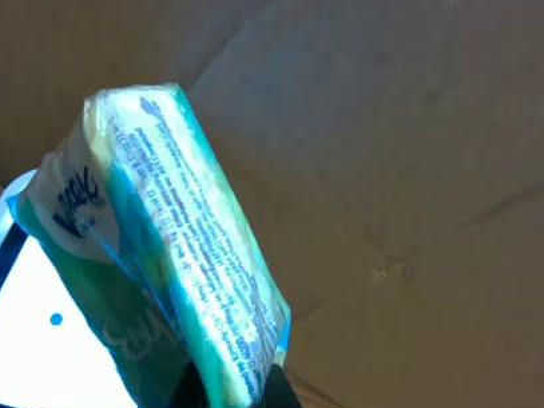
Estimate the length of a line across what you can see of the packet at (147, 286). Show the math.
Actual span ≈ 4.1 cm
Edges: (86, 317), (251, 235)
Span in pixels = √((251 − 86)² + (317 − 235)²) = 184 px
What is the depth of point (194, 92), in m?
0.204
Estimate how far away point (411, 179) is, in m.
0.213
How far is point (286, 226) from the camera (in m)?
0.248
